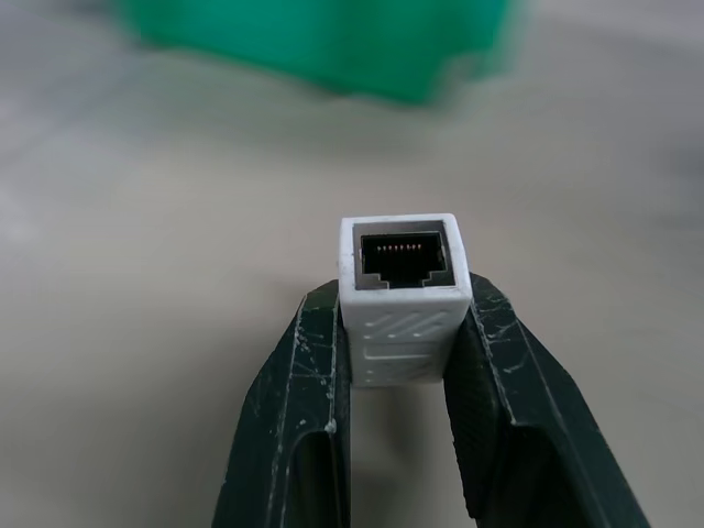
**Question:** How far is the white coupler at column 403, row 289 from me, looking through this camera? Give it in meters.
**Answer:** Looks like 0.071 meters.

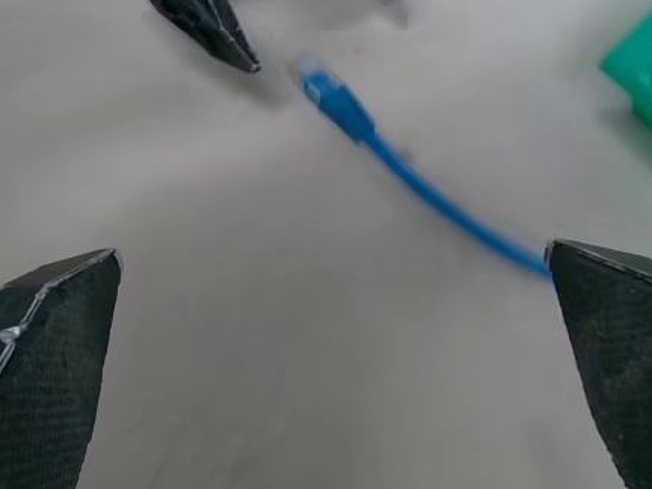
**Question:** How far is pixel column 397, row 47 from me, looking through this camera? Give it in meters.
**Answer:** Looks like 0.231 meters.

